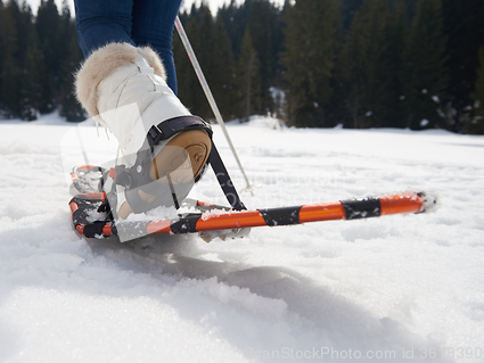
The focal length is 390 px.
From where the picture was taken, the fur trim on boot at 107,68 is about fifty-nine centimetres away.
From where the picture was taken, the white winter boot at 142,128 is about fifty-three centimetres away.
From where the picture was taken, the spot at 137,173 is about fifty-three centimetres away.
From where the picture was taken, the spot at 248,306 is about forty-two centimetres away.
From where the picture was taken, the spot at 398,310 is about forty-three centimetres away.
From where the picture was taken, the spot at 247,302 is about forty-three centimetres away.
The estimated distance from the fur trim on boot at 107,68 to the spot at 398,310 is fifty-one centimetres.
